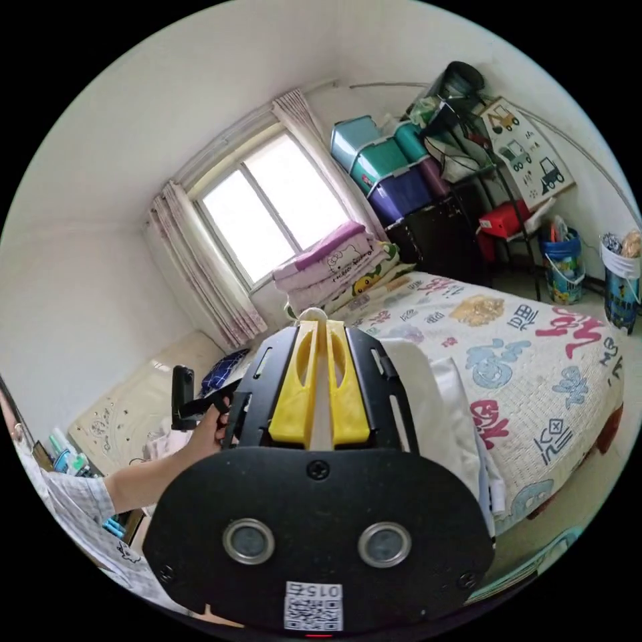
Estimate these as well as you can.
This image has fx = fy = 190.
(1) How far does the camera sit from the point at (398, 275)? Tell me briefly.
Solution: Relative to the camera, the point at (398, 275) sits at a depth of 1347 millimeters.
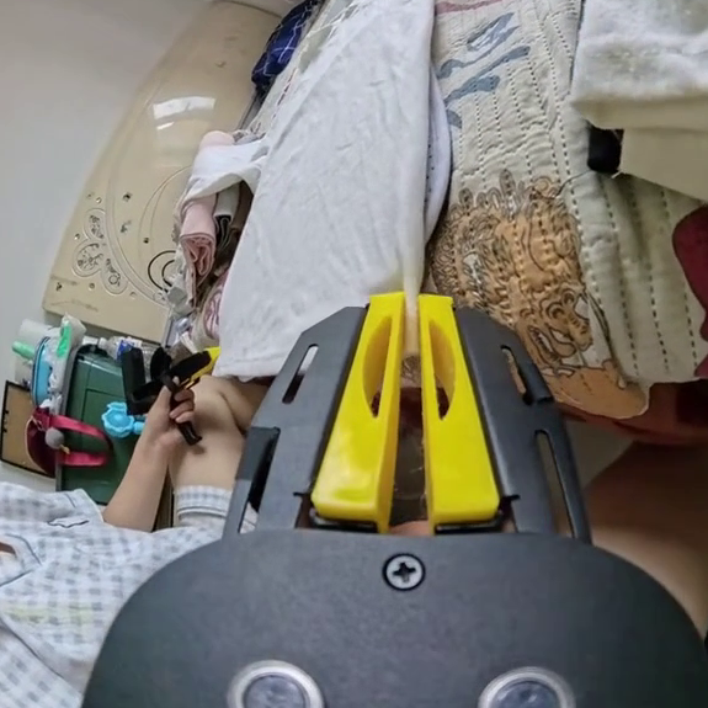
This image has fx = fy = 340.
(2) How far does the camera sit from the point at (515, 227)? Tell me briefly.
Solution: Relative to the camera, the point at (515, 227) sits at a depth of 154 millimeters.
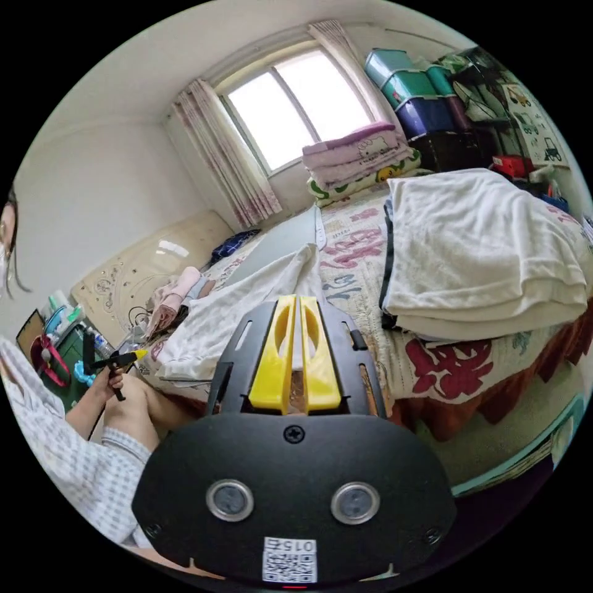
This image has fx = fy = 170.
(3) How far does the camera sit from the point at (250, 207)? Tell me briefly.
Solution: Relative to the camera, the point at (250, 207) sits at a depth of 2056 millimeters.
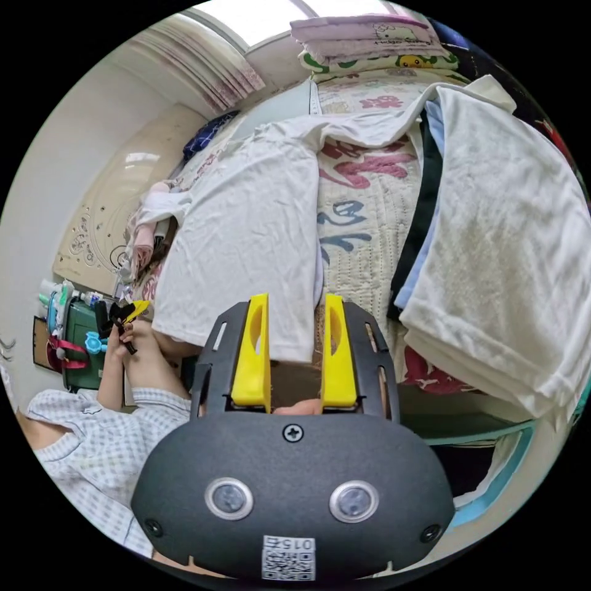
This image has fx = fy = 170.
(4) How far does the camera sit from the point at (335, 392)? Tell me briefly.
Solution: Relative to the camera, the point at (335, 392) sits at a depth of 61 millimeters.
